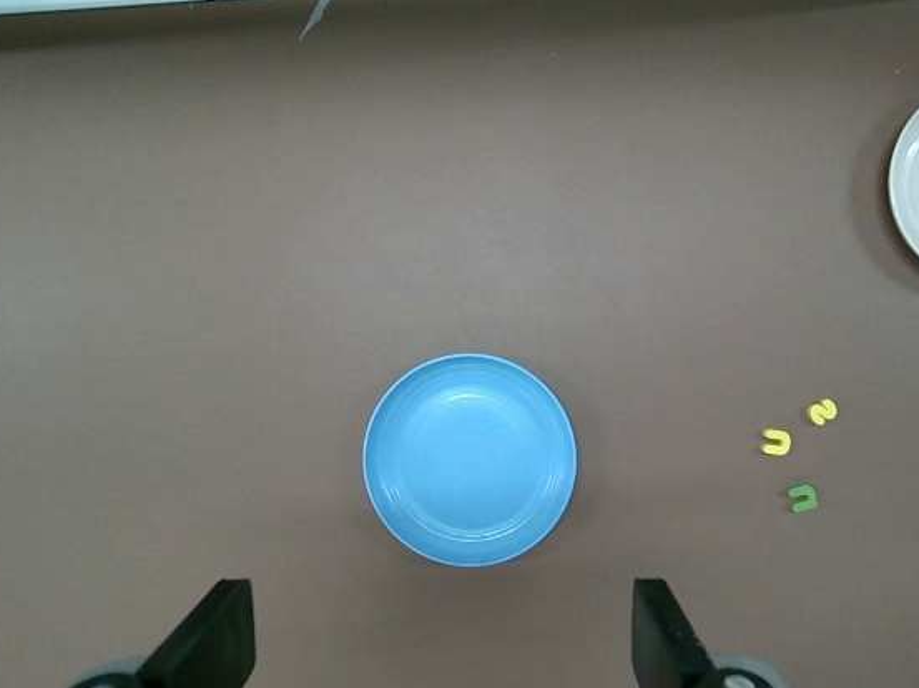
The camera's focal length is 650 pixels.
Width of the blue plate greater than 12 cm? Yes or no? yes
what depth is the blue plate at 61.2 cm
